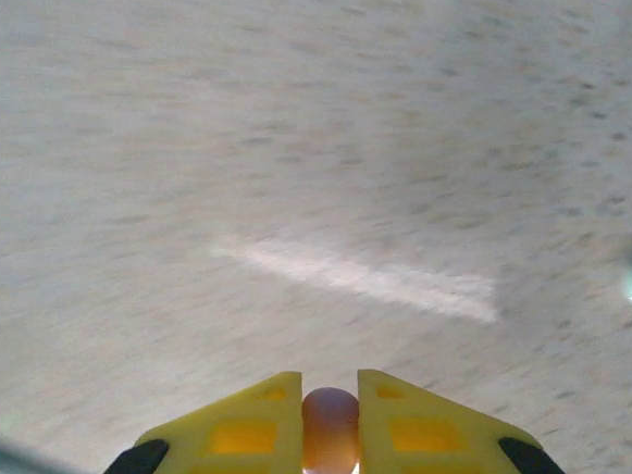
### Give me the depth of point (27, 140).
Point (27, 140) sits about 17.7 centimetres away.

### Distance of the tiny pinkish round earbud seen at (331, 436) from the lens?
Estimated at 8.3 centimetres.

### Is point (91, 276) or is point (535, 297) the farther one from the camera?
Point (91, 276), by depth.

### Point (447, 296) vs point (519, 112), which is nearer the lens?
It's point (519, 112).

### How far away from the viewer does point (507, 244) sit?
12.8 centimetres from the camera.

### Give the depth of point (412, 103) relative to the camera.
12.2 centimetres.

